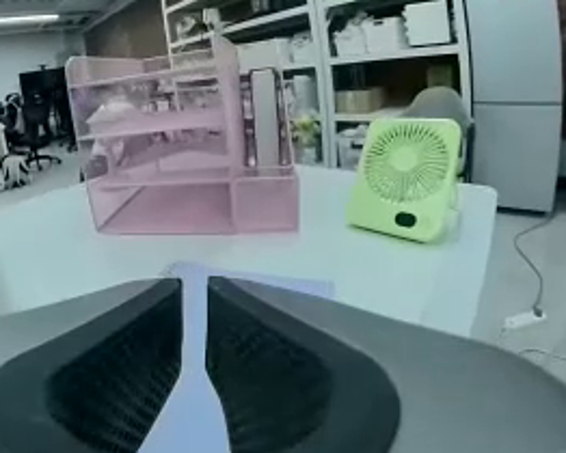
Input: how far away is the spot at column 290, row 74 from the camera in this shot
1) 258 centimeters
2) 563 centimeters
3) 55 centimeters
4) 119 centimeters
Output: 1
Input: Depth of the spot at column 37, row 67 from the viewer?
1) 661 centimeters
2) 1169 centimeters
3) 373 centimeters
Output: 3
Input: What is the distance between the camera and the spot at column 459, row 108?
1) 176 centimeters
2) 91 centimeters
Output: 1
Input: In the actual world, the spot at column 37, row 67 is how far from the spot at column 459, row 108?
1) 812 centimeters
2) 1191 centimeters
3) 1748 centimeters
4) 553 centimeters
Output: 4
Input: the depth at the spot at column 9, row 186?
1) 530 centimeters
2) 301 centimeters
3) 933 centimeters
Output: 2
